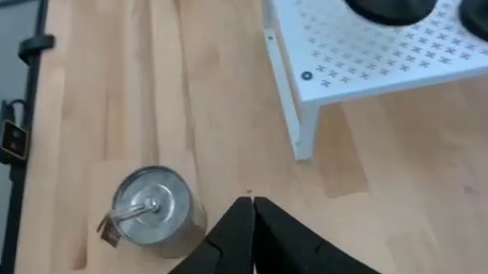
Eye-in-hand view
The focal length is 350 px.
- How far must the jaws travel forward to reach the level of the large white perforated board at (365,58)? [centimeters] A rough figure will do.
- around 20 centimeters
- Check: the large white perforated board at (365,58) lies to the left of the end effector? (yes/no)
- no
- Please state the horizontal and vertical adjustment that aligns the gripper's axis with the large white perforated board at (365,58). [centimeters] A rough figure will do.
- 11 centimeters right, 3 centimeters up
